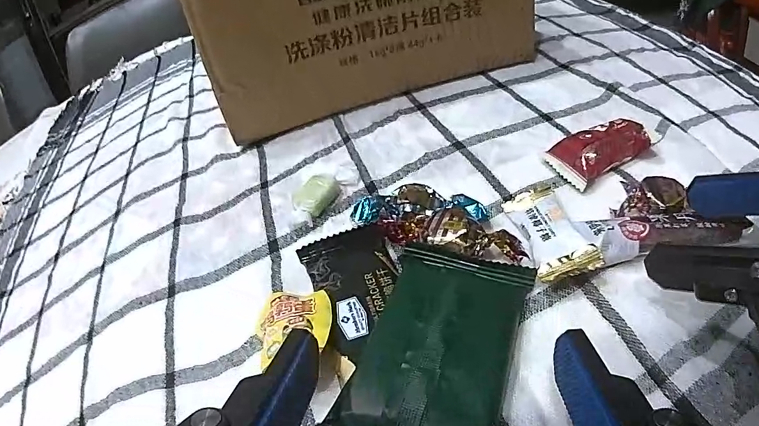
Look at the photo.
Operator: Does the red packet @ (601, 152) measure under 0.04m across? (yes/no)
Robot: yes
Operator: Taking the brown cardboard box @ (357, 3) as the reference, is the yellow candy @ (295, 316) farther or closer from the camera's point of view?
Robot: closer
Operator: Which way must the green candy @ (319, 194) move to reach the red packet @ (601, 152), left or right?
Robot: right
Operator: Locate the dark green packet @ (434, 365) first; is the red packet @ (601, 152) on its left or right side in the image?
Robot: right
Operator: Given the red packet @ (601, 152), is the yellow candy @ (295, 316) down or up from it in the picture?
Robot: down
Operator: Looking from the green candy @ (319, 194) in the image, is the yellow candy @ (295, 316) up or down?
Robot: down
